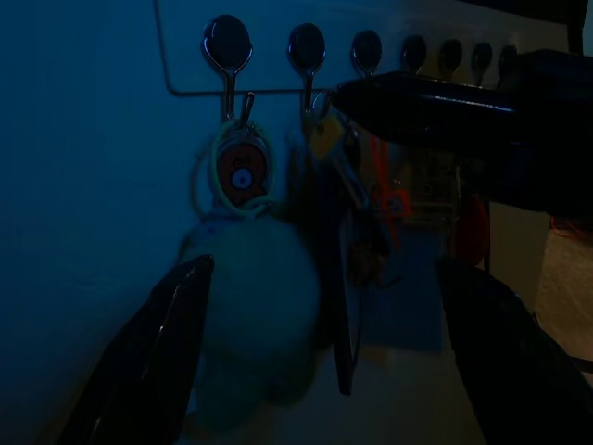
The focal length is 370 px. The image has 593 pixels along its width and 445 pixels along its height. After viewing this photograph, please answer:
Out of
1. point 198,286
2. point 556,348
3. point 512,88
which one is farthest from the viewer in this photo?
point 512,88

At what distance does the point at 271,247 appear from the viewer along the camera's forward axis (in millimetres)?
132

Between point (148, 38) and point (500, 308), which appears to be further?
point (148, 38)

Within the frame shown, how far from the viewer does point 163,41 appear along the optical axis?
11.3cm

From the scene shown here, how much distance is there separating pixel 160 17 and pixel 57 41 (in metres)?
0.03

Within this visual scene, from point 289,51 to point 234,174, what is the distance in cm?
5.8

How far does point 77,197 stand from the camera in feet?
0.34

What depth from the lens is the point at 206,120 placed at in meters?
0.13

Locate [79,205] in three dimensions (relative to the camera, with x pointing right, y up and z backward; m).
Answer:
(-0.062, 0.006, -0.106)

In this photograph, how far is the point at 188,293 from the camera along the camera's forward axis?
90mm

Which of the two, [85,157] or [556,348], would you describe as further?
[85,157]

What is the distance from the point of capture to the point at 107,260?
11.4 centimetres

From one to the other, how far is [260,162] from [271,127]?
1.8cm

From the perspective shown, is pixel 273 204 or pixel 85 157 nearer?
pixel 85 157

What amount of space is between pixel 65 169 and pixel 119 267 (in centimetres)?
3.3

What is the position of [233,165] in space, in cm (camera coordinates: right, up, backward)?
(-2.3, 2.1, -13.4)

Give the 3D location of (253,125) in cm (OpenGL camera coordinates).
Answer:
(-1.6, 3.6, -13.6)

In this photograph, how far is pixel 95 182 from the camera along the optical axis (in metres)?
0.11

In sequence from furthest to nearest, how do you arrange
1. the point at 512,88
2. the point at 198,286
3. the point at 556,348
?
the point at 512,88, the point at 198,286, the point at 556,348

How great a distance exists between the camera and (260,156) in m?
0.14

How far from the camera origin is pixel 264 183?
14.3 cm

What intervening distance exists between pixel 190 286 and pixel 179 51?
0.246 feet
